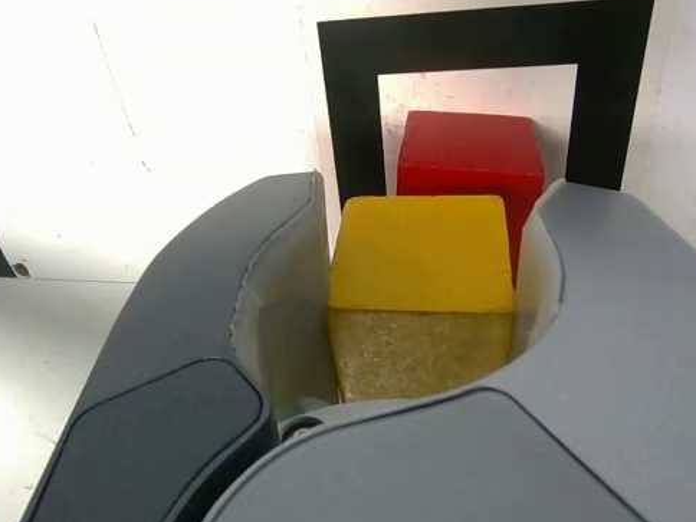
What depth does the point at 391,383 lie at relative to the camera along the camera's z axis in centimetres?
12.9

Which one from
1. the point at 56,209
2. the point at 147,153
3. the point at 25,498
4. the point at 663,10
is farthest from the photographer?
the point at 25,498

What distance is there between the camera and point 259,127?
20.0 cm

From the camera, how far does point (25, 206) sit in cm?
24.1

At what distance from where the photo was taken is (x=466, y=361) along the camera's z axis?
4.78 inches

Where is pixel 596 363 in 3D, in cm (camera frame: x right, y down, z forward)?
(2.9, 1.2, 6.7)

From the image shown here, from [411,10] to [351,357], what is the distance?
0.11m

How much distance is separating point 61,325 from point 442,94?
0.740ft

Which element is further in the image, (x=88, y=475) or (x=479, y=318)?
(x=479, y=318)

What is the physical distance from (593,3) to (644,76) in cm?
2.8

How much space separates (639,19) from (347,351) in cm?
12.7

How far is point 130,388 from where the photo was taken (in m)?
0.07

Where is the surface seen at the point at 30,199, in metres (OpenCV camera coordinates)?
(-0.139, -0.027, 0.238)

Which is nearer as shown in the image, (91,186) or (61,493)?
(61,493)

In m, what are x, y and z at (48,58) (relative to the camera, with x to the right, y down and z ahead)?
(-0.110, -0.074, 0.197)

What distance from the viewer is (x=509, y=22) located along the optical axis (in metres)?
0.17

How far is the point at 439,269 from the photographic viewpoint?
12.3 cm

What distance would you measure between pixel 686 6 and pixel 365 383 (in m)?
0.14

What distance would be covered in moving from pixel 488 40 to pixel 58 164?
0.571ft

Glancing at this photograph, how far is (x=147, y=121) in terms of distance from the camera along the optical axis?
0.675 feet

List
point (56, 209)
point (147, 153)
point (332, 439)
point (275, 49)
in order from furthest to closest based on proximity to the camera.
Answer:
point (56, 209)
point (147, 153)
point (275, 49)
point (332, 439)

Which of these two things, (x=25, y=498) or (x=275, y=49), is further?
(x=25, y=498)

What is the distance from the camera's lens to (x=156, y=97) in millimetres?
199
